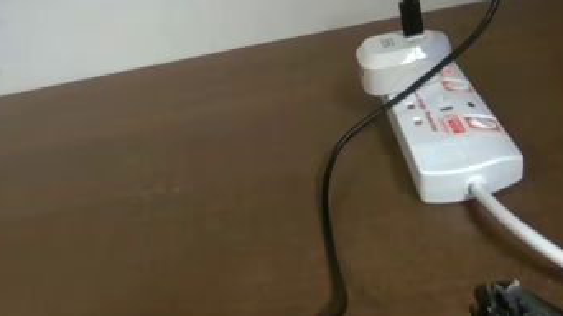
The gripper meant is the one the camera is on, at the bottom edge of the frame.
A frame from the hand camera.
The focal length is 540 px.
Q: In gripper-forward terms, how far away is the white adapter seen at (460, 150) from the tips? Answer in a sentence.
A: Moving straight along its axis, the tool tip reaches the level of the white adapter seen at (460, 150) after 22.9 cm.
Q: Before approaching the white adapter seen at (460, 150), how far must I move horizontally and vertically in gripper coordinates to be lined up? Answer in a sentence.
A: To center the white adapter seen at (460, 150) on the tool axis, the gripper moves 14.8 cm right and 9.6 cm down.
